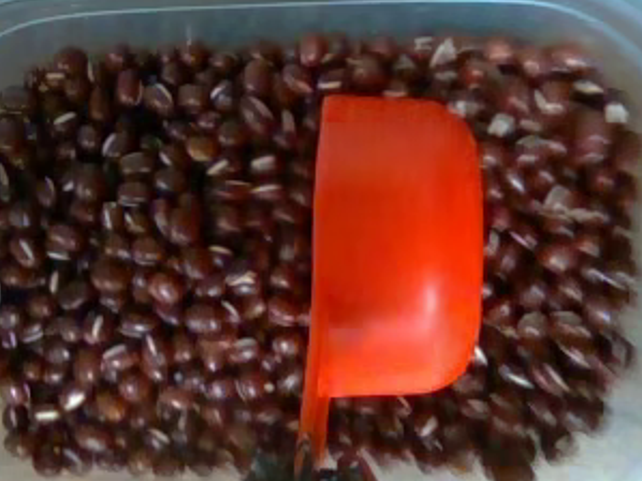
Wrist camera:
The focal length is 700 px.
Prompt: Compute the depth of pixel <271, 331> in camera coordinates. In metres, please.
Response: 0.147 m

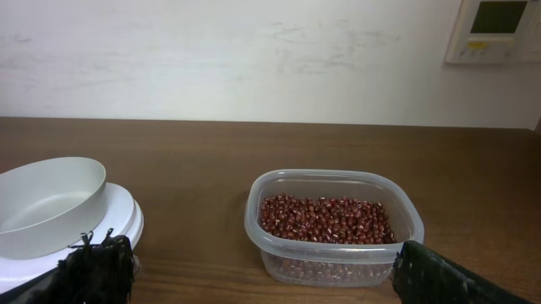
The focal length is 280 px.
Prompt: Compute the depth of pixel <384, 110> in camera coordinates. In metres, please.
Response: 0.602 m

